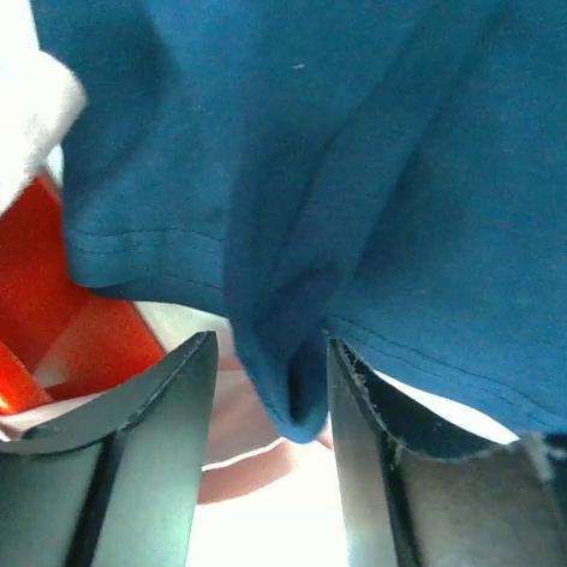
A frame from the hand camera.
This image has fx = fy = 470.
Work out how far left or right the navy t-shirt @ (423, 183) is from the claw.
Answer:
4.4 cm to the right
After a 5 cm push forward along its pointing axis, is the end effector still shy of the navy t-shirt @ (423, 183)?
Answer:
nope
